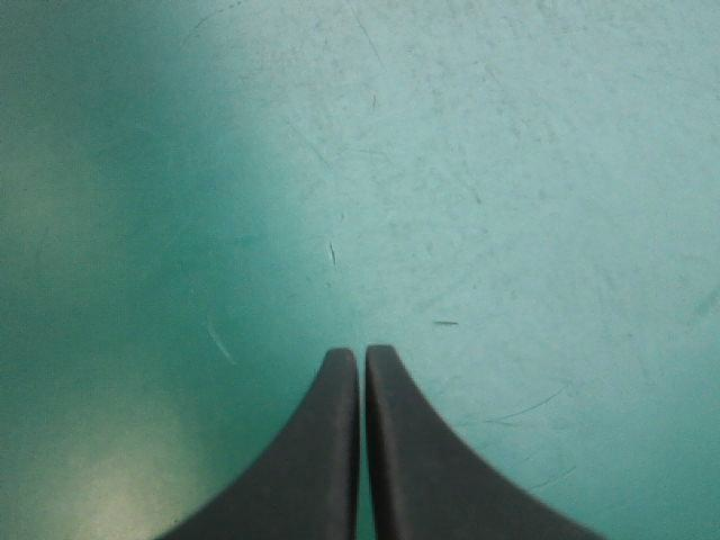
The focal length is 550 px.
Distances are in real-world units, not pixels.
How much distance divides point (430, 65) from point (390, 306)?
109 millimetres

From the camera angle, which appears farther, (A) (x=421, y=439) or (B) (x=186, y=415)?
(B) (x=186, y=415)

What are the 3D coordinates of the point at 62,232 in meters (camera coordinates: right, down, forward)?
(-0.115, -0.004, 0.220)

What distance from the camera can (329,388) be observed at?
9.7 centimetres

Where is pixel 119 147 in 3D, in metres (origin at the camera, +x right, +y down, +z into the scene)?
(-0.097, -0.039, 0.230)

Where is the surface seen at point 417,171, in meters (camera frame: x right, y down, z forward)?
(0.026, -0.030, 0.232)

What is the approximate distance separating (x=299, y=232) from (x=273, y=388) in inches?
2.41

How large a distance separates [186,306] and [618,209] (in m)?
0.177

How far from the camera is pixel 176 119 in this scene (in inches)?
9.24

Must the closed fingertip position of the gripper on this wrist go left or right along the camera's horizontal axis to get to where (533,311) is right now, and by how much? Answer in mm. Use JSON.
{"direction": "right", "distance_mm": 68}

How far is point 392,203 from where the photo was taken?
22.7 centimetres

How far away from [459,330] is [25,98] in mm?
202

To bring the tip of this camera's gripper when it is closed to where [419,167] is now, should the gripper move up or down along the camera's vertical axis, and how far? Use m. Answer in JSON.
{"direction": "up", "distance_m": 0.063}

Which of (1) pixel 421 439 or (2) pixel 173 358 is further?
(2) pixel 173 358

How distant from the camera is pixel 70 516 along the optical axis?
192mm

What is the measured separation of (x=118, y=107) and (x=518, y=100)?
0.170 metres

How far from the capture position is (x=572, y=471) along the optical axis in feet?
0.660

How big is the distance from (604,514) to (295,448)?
0.167 metres

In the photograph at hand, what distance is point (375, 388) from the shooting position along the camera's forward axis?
97 millimetres

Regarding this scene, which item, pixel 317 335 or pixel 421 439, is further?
pixel 317 335

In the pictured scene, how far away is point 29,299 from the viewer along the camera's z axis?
0.212m

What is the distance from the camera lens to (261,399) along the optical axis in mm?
205

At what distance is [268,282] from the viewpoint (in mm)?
217

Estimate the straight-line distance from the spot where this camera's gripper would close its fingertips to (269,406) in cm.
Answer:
9.5

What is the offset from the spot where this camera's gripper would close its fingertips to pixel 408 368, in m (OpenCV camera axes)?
(0.019, 0.016, 0.089)
